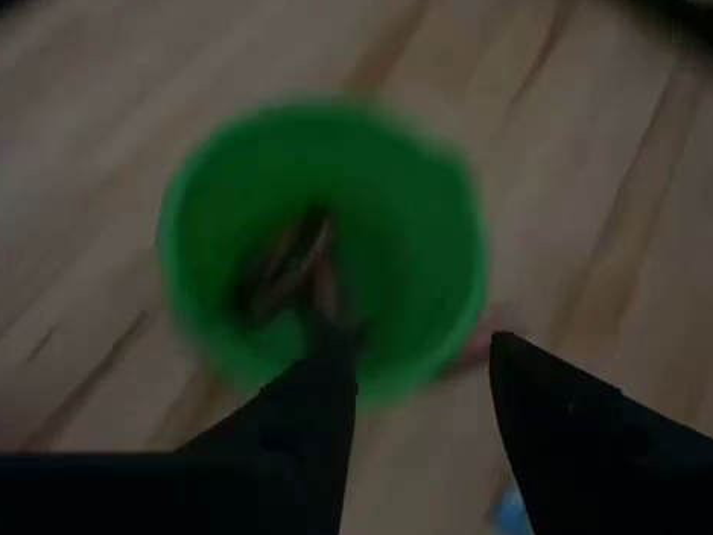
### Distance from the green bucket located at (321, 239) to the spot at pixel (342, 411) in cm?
25.6

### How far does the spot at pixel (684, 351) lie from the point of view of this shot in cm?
42.5

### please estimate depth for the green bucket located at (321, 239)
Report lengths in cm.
33.8

